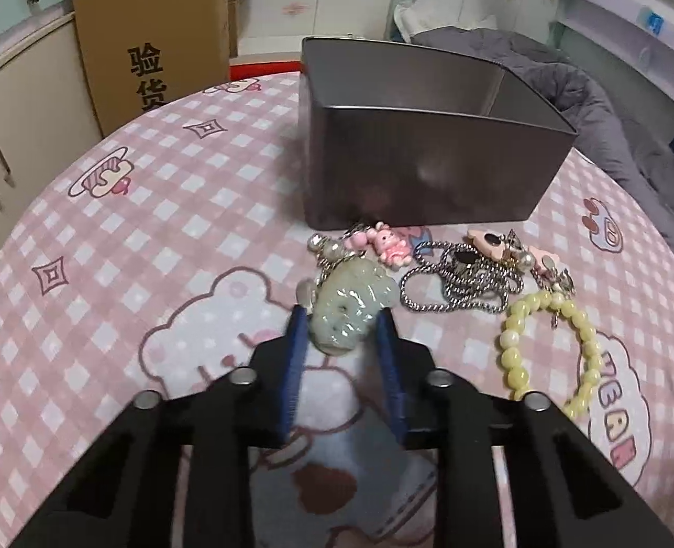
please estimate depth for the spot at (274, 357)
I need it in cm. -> About 9.1 centimeters.
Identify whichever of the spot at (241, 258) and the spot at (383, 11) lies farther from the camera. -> The spot at (383, 11).
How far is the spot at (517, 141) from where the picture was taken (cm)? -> About 12.4 centimeters.
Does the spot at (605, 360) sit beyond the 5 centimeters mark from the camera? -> Yes.
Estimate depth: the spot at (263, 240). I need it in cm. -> About 15.2 centimeters.
